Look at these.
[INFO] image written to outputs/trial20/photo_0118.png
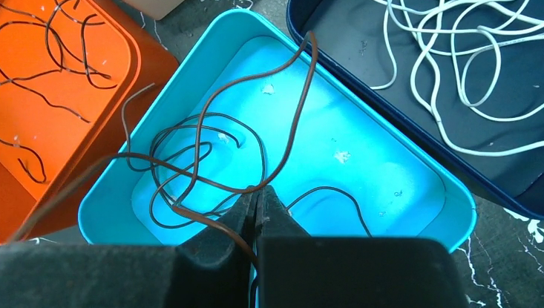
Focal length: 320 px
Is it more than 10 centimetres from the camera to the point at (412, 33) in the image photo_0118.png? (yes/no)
yes
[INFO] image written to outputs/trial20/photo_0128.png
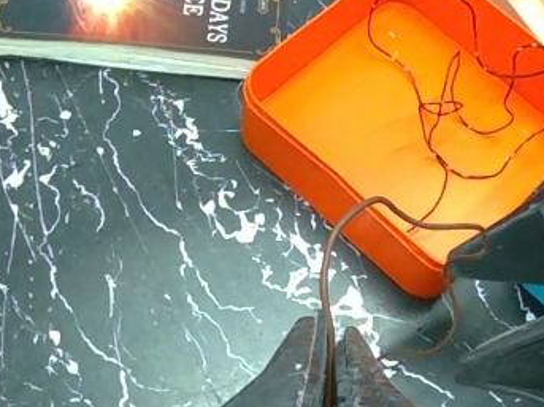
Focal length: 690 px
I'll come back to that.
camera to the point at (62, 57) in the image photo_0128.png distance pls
49.5 centimetres
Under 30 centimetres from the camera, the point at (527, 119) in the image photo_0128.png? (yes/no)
no
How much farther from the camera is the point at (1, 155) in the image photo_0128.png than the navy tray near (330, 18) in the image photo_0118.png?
24.4 centimetres
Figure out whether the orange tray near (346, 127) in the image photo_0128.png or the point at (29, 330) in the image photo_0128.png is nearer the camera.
the point at (29, 330) in the image photo_0128.png
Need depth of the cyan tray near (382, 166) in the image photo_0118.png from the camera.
22.2 centimetres
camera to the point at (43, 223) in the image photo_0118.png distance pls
24.0 centimetres
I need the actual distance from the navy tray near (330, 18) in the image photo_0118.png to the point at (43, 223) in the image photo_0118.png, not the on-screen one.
25.9 centimetres
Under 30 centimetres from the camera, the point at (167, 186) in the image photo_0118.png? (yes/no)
yes
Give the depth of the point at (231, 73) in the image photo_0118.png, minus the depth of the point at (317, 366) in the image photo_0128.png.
12.9 centimetres
